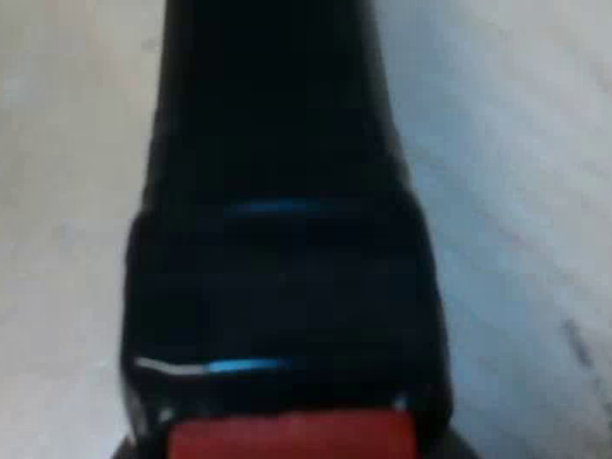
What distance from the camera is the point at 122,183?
15.1cm

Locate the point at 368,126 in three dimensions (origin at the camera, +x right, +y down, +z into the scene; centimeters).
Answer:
(0.6, -1.0, 9.7)

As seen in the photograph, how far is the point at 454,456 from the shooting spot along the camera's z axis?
90 mm

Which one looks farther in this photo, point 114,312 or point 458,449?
point 114,312

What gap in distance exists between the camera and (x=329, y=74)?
101 millimetres

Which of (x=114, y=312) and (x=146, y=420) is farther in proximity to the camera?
(x=114, y=312)

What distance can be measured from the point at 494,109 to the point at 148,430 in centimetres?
9.0

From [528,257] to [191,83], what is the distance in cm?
6.7

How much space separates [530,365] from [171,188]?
0.232 ft

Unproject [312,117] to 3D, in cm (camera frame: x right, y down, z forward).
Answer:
(0.1, -1.0, 9.7)

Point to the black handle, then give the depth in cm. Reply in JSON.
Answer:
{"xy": [277, 150], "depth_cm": 9.5}

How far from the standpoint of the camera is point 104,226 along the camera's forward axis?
149 millimetres

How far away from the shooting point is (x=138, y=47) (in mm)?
158

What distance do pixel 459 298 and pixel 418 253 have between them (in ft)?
0.196

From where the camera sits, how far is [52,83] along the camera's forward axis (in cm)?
15.5

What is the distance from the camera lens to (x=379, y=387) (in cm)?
8.3

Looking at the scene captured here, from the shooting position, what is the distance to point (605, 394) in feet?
0.473
